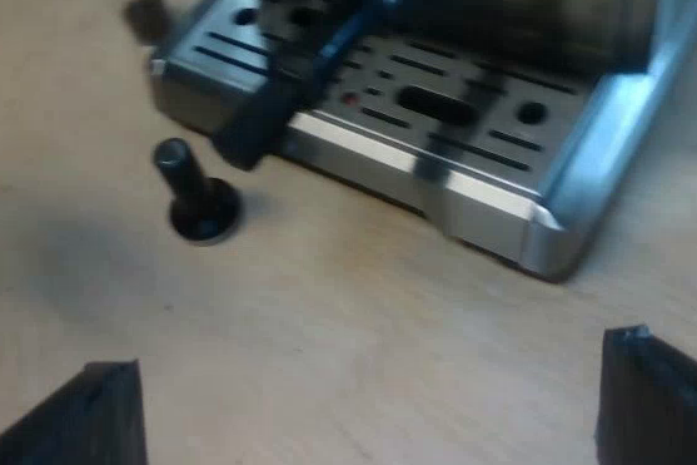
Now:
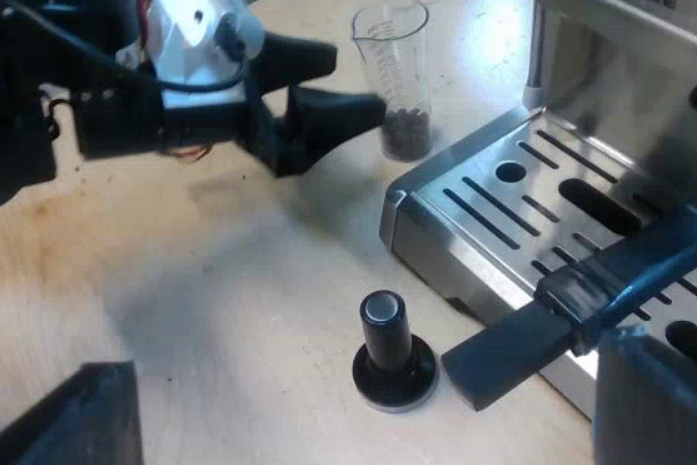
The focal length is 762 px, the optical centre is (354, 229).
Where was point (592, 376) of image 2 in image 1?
[351, 148]
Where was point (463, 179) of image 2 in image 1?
[208, 34]
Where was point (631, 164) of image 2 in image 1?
out of view
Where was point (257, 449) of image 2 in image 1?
[109, 313]
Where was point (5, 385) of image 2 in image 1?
out of view
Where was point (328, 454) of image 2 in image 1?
[171, 293]
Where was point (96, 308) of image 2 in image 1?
out of view
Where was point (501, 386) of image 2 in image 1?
[262, 145]
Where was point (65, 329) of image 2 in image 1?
out of view
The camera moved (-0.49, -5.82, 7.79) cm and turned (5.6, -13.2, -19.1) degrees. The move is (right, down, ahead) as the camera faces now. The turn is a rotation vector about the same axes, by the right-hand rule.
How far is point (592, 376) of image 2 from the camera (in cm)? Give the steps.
In image 1: (351, 148)
Lens distortion: small
Without the rotation = (351, 148) rotated by (-5.6, 13.2, 19.1) degrees = (541, 254)
Shift in y = 254 - 376 = -122 px
Pixels from centre = 254 - 229 = 25 px
Depth = (focal length · move down - pixels from centre · move ahead) / shift = (762 · (-5.82) - 25 · 7.79) / (-122) = (-4434.84 - 194.75) / (-122) = -4629.59 / (-122) = 37.9 cm
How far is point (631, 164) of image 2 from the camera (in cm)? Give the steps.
In image 1: out of view, so can't triangulate
Depth ≈ 46.9 cm
